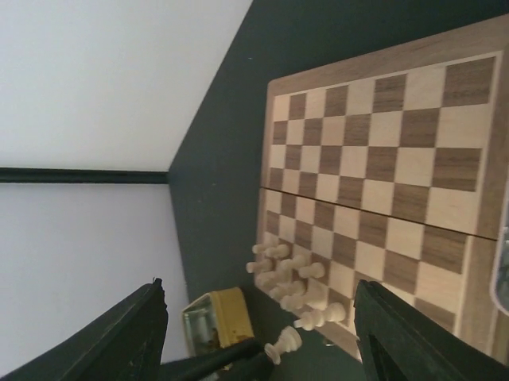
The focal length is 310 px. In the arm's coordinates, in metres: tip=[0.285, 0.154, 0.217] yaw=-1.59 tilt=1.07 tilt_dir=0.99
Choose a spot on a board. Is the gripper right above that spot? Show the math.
Board: pixel (386, 142)
Spot straight below the gripper: (489, 252)
Offset right in the image ≈ -0.083 m
Offset up in the image ≈ 0.080 m
Image right, in the arm's axes = (cos(yaw), sin(yaw)) = (cos(-1.59), sin(-1.59)) = (-0.019, -1.000)
Image up, in the arm's axes = (-sin(yaw), cos(yaw)) = (1.000, -0.019)
Move = offset right · image right + offset up · image up = -0.083 · (-0.019, -1.000) + 0.080 · (1.000, -0.019) = (0.082, 0.081) m
New position = tip + move = (0.285, 0.154) + (0.082, 0.081) = (0.367, 0.235) m
Distance to move = √(0.082² + 0.081²) = 0.115 m
Lined up (within 0.02 m)? 0.115 ≥ 0.02, so no
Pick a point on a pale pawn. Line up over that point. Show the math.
Pale pawn: pixel (289, 341)
Spot straight below the gripper: (489, 252)
Offset right in the image ≈ -0.101 m
Offset up in the image ≈ -0.072 m
Image right, in the arm's axes = (cos(yaw), sin(yaw)) = (cos(-1.59), sin(-1.59)) = (-0.019, -1.000)
Image up, in the arm's axes = (-sin(yaw), cos(yaw)) = (1.000, -0.019)
Move = offset right · image right + offset up · image up = -0.101 · (-0.019, -1.000) + (-0.072) · (1.000, -0.019) = (-0.070, 0.102) m
New position = tip + move = (0.285, 0.154) + (-0.070, 0.102) = (0.215, 0.256) m
Distance to move = √((-0.070)² + 0.102²) = 0.124 m
Lined up already (within 0.02 m)? 0.124 ≥ 0.02, so no
